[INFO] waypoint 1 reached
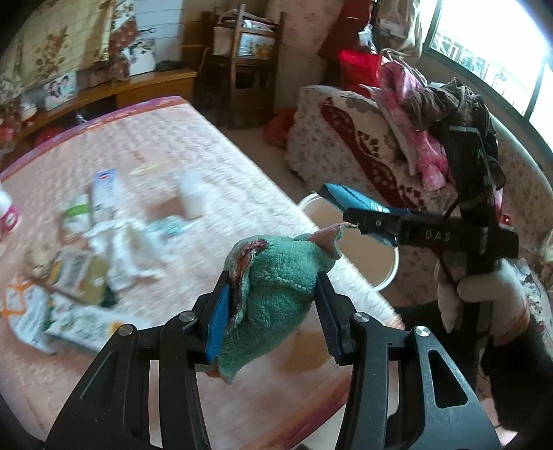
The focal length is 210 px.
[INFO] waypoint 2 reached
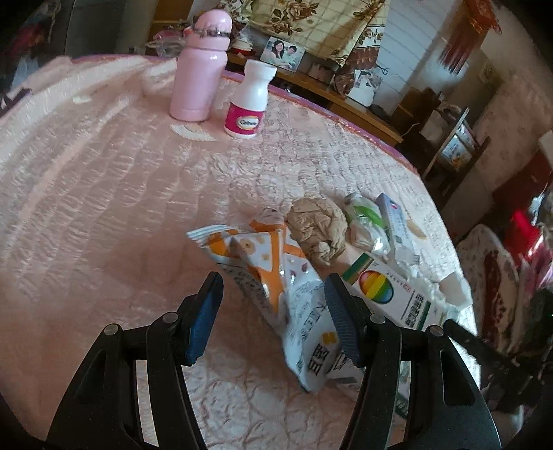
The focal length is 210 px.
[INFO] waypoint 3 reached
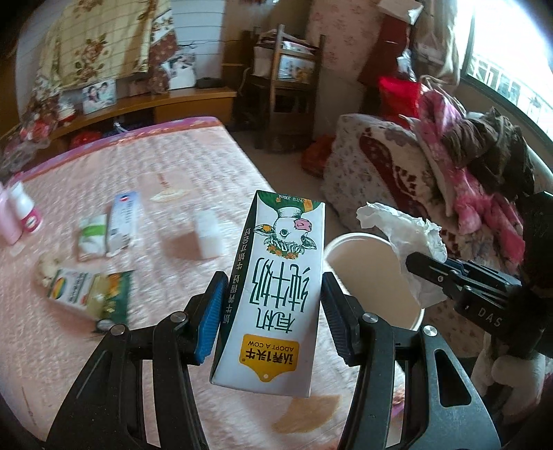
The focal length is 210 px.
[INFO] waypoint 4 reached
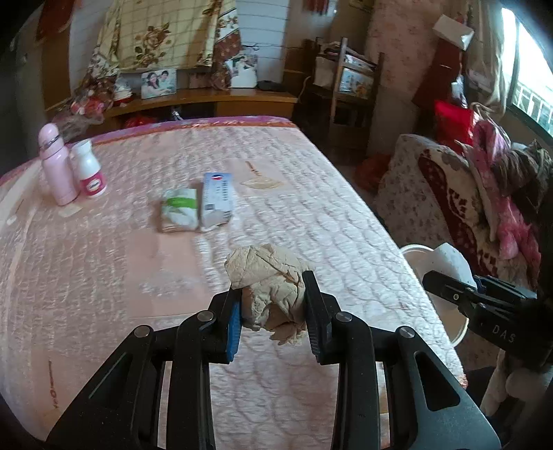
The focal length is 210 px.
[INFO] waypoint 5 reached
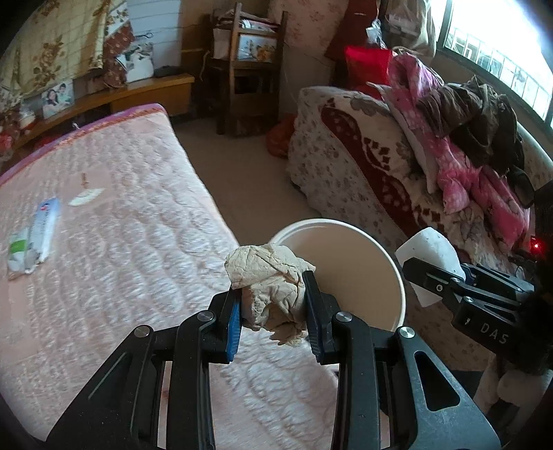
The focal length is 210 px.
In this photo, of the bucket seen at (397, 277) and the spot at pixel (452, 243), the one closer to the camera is the bucket seen at (397, 277).
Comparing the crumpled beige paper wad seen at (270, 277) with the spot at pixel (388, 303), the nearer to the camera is the crumpled beige paper wad seen at (270, 277).
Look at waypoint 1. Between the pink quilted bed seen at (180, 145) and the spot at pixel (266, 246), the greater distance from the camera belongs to the pink quilted bed seen at (180, 145).
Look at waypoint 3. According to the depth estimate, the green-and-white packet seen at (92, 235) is 8.9 inches from the camera.
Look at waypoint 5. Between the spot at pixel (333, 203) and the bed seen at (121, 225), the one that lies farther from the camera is the spot at pixel (333, 203).
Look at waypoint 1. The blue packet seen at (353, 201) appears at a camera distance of 7.5 inches.
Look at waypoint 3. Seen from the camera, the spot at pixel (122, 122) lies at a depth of 40.3 inches.
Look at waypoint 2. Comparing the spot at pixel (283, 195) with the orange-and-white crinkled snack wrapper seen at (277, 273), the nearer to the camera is the orange-and-white crinkled snack wrapper seen at (277, 273).
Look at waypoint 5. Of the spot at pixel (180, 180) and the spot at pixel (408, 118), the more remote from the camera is the spot at pixel (408, 118).
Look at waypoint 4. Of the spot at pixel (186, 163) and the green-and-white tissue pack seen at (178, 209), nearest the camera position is the green-and-white tissue pack seen at (178, 209).
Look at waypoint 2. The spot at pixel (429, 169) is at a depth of 41.9 inches.
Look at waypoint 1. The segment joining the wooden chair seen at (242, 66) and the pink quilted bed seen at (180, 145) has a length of 44.6 inches.
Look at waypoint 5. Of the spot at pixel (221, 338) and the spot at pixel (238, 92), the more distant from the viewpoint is the spot at pixel (238, 92).
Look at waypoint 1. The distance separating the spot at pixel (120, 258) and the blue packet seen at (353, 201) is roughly 9.6 inches.
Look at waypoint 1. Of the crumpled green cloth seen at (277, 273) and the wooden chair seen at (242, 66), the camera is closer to the crumpled green cloth.
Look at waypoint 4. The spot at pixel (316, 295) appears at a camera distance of 3.6 inches.
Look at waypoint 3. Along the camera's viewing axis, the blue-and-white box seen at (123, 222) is 10.1 inches out.
